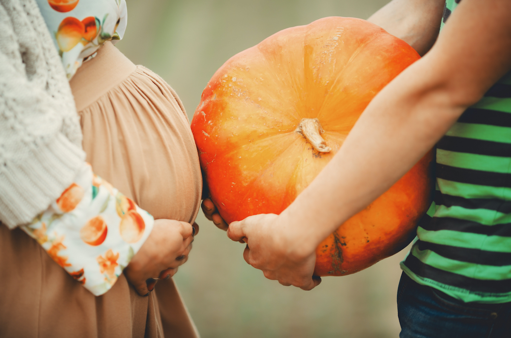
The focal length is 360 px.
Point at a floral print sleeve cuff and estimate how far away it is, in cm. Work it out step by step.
Location: (92, 231)
Edges: (57, 199), (127, 264)
Apparent span = √((127 − 57)² + (264 − 199)²) = 96 px
Physical span ≈ 11.1 cm
Distance from the camera = focal length × physical span ÷ apparent span = 360 × 11.1 ÷ 96 = 41.6 cm
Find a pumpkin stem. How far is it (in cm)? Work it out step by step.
Location: (313, 133)
Edges: (302, 119), (327, 152)
Apparent span = √((327 − 302)² + (152 − 119)²) = 41 px
Physical span ≈ 6.0 cm
Distance from the camera = focal length × physical span ÷ apparent span = 360 × 6.0 ÷ 41 = 52.7 cm
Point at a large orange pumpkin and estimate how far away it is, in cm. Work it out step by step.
Location: (306, 132)
Edges: (265, 40), (367, 266)
Apparent span = √((367 − 265)² + (266 − 40)²) = 248 px
Physical span ≈ 36.4 cm
Distance from the camera = focal length × physical span ÷ apparent span = 360 × 36.4 ÷ 248 = 52.8 cm
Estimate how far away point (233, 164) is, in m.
0.54
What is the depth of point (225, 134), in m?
0.54
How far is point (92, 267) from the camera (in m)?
0.43
